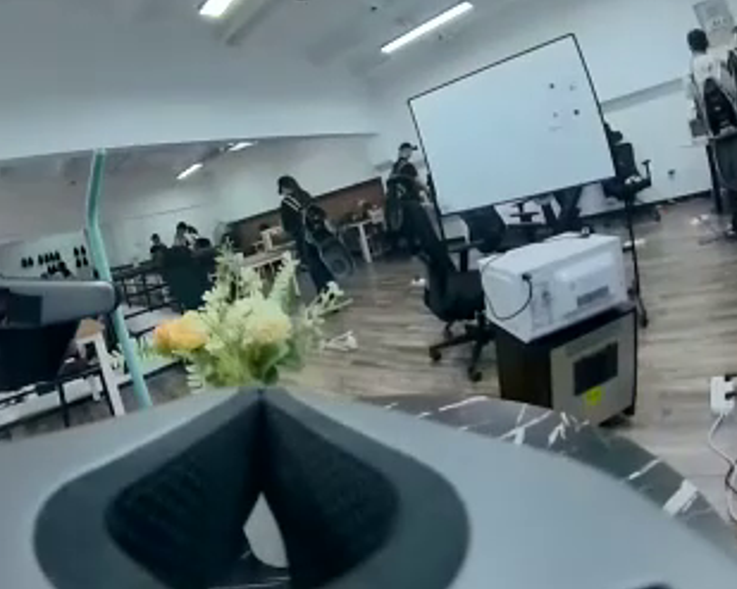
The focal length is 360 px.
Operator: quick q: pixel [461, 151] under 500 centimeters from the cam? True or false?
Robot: true
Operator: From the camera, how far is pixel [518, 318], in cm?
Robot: 126.2 centimeters
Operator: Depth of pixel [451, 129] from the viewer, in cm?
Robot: 238.5 centimeters
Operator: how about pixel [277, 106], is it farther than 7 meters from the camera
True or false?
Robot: false
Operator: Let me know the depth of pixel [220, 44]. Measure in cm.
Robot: 326.5 centimeters
